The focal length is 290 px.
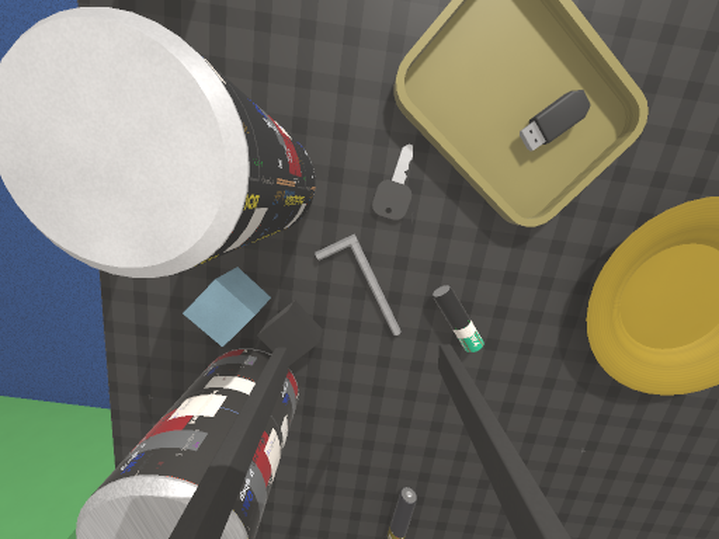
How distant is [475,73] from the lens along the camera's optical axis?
17.1 centimetres

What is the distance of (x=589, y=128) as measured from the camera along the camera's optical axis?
178 mm

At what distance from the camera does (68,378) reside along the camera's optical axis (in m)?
1.13

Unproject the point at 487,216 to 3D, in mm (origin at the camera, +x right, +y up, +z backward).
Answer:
(87, 36, -194)

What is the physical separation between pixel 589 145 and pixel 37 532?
4.501 feet

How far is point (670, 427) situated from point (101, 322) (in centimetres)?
147.5

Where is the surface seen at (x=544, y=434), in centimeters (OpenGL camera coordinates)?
(15.2, -13.5, -23.6)

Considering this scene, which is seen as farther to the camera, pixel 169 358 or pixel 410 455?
pixel 410 455

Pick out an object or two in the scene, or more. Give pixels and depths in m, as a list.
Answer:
- tray (507, 86): 0.173 m
- battery (458, 319): 0.197 m
- can (141, 146): 0.071 m
- hex key (367, 273): 0.199 m
- cube (226, 305): 0.177 m
- plug (555, 120): 0.169 m

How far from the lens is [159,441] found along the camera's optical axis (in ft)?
0.44

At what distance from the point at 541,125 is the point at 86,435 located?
154.7 centimetres

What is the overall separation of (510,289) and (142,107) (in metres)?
0.22

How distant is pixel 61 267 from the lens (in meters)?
1.02

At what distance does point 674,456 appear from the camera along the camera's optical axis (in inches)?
9.48

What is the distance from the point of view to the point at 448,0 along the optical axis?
0.17m

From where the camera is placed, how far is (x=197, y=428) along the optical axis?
141 millimetres

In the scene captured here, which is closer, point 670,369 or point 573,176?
point 573,176

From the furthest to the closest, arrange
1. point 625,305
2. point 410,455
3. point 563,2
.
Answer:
point 410,455 > point 625,305 > point 563,2
